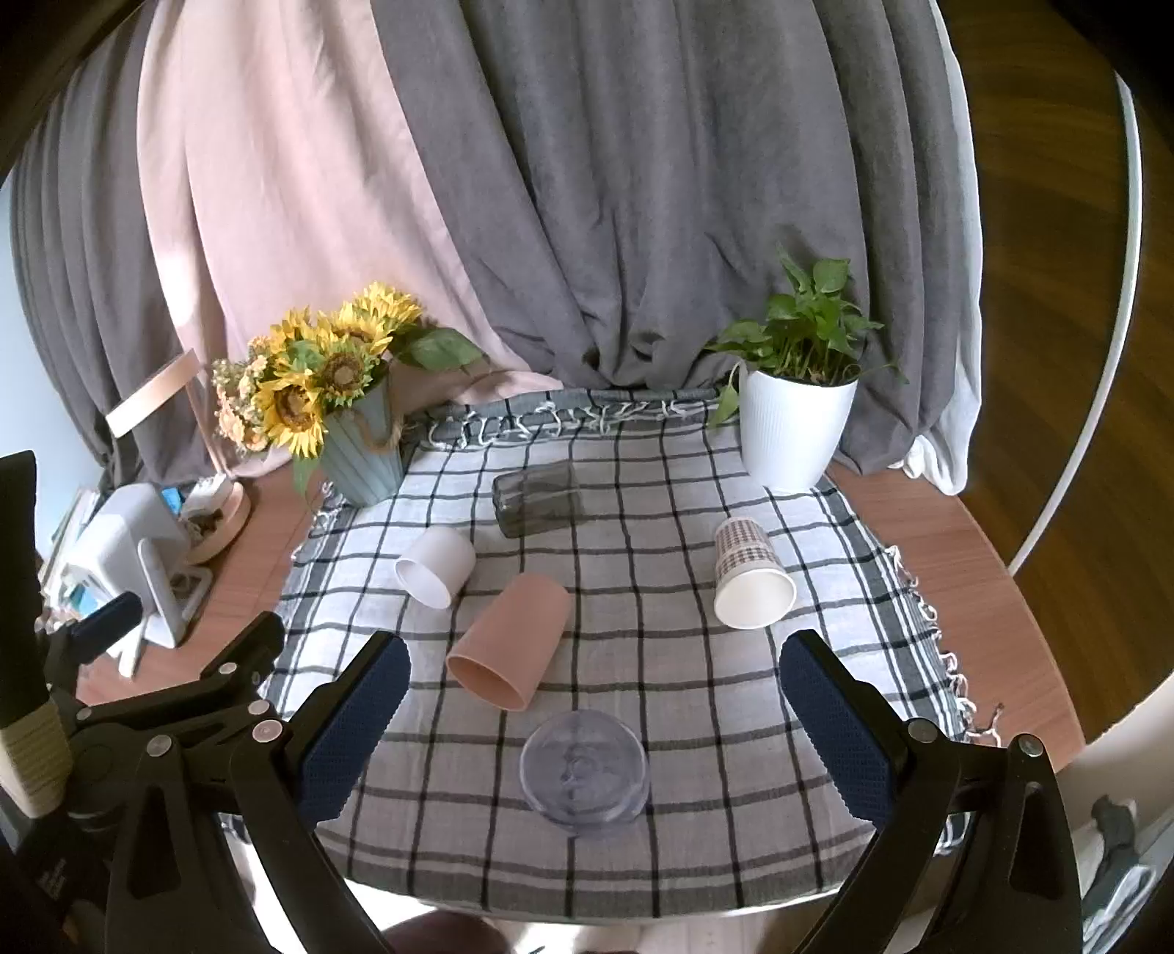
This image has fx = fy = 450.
Question: Grasp planning: width of the pink cup at pixel 499,660? No need to be exact.
Answer: The pink cup at pixel 499,660: about 7 cm.

Question: Looking at this photo, what's the depth of the pink cup at pixel 499,660? No need to be exact.
Answer: Approximately 31 cm.

Question: For the checked cloth and the white cup at pixel 434,568, whose distance to the camera is larger?
Answer: the white cup

Question: Give me the depth of the white plant pot. No need to be exact.
Answer: Close to 45 cm.

